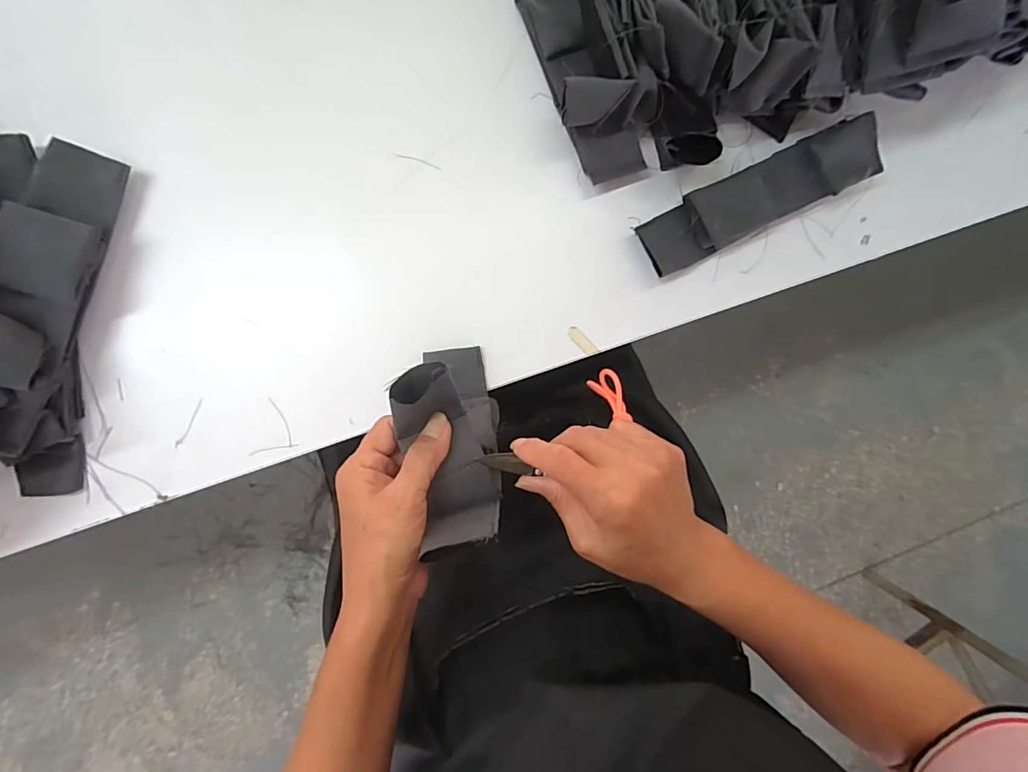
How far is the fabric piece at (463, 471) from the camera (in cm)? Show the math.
Opposite edges: (431, 352), (472, 543)
Actual size ≈ 12.2 cm
Size in the image = √((472 − 431)² + (543 − 352)²) = 195 px
Focal length ≈ 480 px
Depth = focal length × actual size / size in the image = 480 × 12.2 / 195 = 30.0 cm
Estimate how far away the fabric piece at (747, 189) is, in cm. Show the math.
Opposite edges: (645, 251), (877, 137)
Actual size ≈ 19.8 cm
Size in the image = √((877 − 645)² + (251 − 137)²) = 258 px
Depth = focal length × actual size / size in the image = 480 × 19.8 / 258 = 36.8 cm
